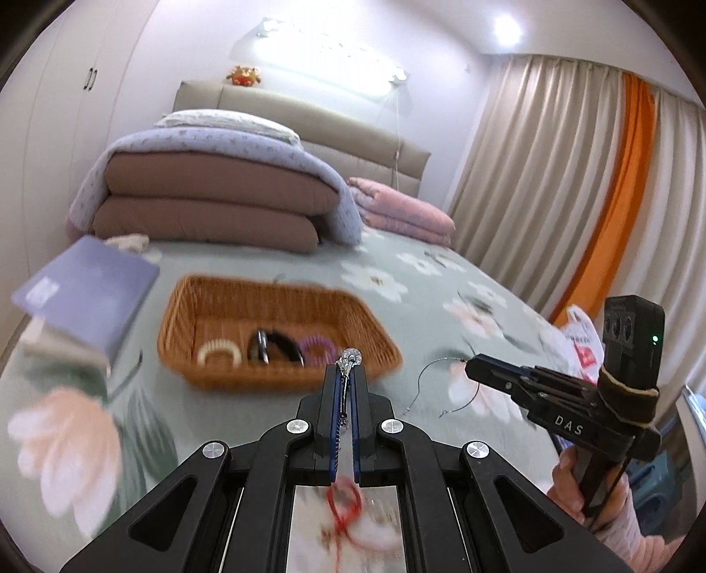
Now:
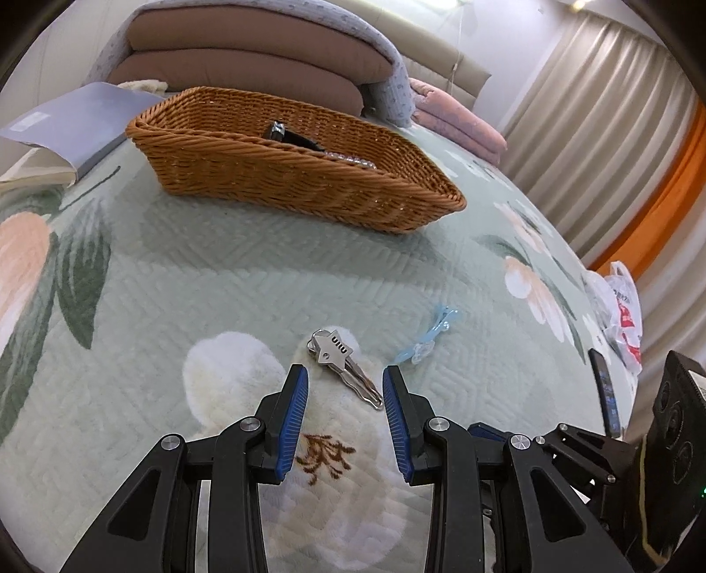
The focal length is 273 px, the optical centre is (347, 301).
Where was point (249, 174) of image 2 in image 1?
[252, 381]
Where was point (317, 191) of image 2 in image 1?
[297, 382]
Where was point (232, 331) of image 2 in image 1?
hidden
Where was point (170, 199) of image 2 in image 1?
[195, 391]
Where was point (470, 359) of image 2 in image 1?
hidden
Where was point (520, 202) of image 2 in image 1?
[471, 283]
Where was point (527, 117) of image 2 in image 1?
[470, 184]
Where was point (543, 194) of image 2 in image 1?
[497, 257]
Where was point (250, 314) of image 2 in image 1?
hidden
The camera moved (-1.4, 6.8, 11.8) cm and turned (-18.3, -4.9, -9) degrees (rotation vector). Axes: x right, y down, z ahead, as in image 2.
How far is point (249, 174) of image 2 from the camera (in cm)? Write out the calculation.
In image 1: (252, 381)
Lens distortion: too large to triangulate
Depth ≈ 16.5 cm
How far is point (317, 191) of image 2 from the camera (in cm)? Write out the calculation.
In image 1: (297, 382)
Lens distortion: too large to triangulate
Depth ≈ 19.0 cm
